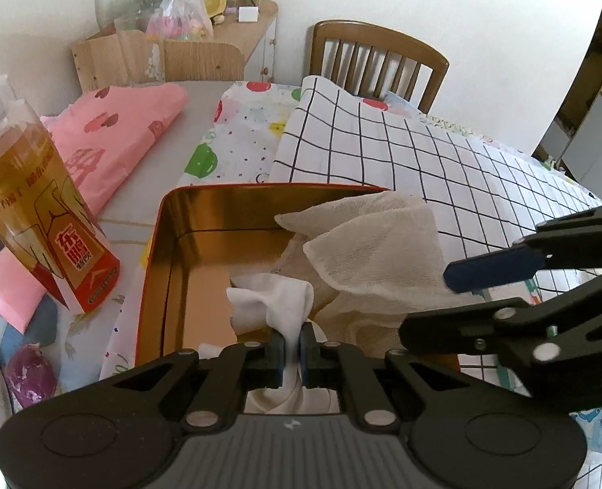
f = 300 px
**Nearer to camera: the wooden chair at (x=376, y=56), or the folded pink cloth at (x=117, y=133)?**
The folded pink cloth

**Of the two, the cream gauze cloth at (x=376, y=246) and the shelf at (x=181, y=48), which one is farther back?**
The shelf

**From the camera's point of view, is the spot at pixel (x=39, y=275) or the black-grid white cloth at (x=436, y=157) farther away?**
The black-grid white cloth at (x=436, y=157)

**Given 3 inches, is the spot at pixel (x=457, y=445) nearer the camera than that? Return a boolean.**
True

